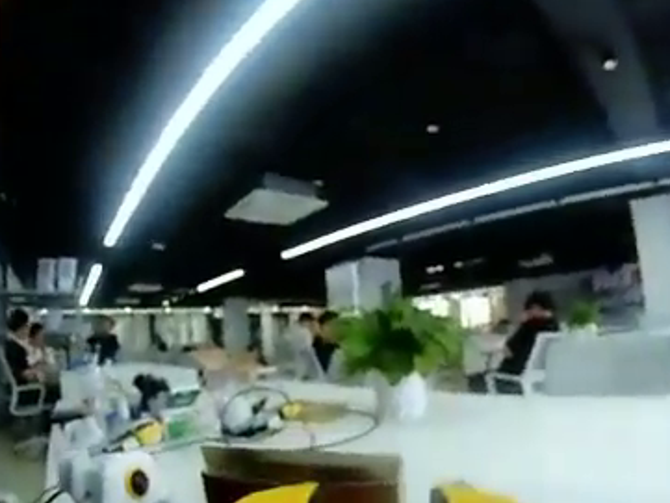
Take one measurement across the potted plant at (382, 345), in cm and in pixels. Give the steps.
Physical size ≈ 25.8 cm
Edges: (342, 318), (425, 374)
Size in pixels = √((425 − 342)² + (374 − 318)²) = 100 px
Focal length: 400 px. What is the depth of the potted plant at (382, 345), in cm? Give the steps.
Distance from the camera = focal length × physical size ÷ size in pixels = 400 × 25.8 ÷ 100 = 103.2 cm
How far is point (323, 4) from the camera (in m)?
1.802
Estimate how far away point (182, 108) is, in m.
2.112
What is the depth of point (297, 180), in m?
3.924
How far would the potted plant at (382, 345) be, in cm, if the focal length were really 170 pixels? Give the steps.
Distance from the camera = focal length × physical size ÷ size in pixels = 170 × 25.8 ÷ 100 = 43.9 cm
